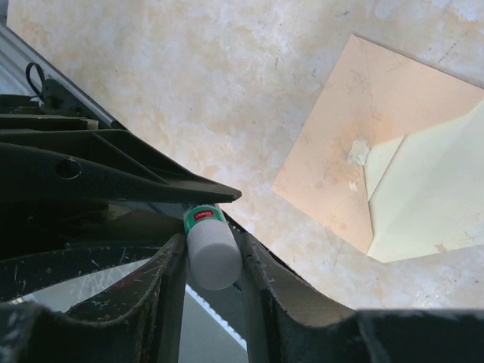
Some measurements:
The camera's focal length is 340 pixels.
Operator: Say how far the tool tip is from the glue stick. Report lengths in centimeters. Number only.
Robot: 2.4
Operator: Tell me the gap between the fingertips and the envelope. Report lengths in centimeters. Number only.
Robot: 20.8
